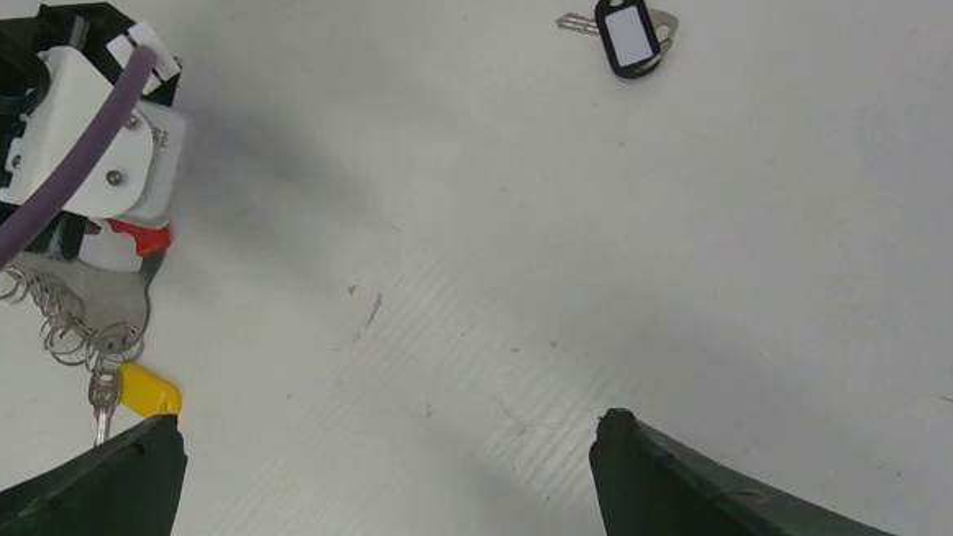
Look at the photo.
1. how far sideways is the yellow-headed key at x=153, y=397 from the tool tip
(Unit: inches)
The lateral offset of the yellow-headed key at x=153, y=397 from the gripper fingertips is 5.0 in left.
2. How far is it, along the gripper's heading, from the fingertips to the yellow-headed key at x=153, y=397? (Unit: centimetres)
Measured along the approach axis, the fingertips are short of the yellow-headed key at x=153, y=397 by 13.7 cm.
